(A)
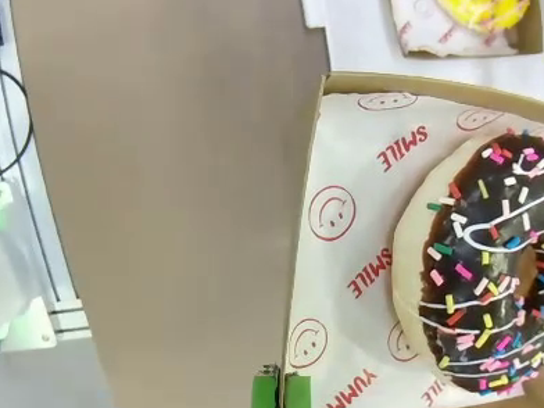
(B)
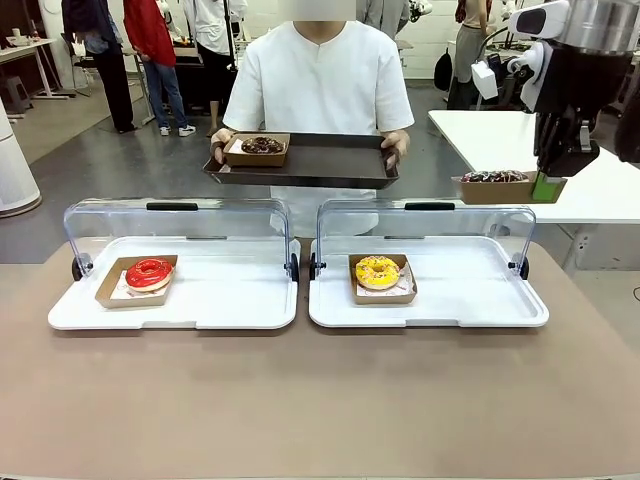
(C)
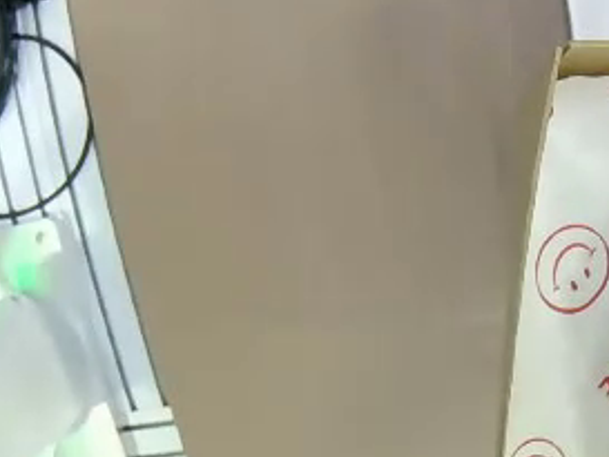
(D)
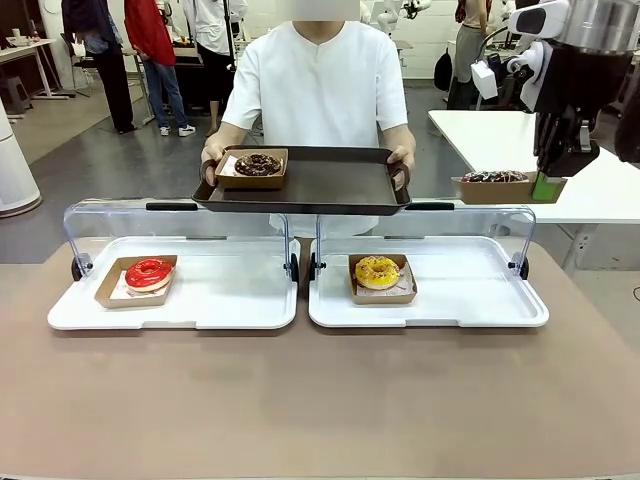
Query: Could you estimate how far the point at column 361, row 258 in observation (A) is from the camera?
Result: 15.5 cm.
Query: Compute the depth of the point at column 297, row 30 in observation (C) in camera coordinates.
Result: 43.8 cm.
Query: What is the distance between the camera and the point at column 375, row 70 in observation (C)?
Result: 43.6 cm.
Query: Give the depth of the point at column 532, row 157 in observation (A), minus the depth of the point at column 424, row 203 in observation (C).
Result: -31.0 cm.
